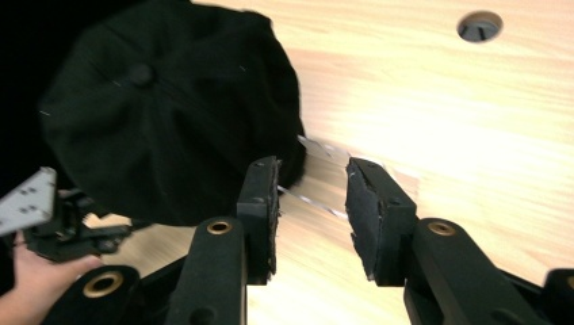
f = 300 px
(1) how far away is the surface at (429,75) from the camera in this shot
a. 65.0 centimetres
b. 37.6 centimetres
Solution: b
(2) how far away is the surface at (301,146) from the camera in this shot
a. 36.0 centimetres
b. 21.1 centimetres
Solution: a
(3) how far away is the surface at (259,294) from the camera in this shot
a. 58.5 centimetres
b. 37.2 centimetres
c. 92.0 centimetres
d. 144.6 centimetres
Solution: b
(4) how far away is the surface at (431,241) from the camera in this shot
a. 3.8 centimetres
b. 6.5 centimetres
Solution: b
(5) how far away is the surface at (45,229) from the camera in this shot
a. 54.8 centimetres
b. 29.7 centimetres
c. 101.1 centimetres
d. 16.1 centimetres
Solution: b
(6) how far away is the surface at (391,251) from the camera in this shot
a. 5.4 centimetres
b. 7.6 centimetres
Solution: b
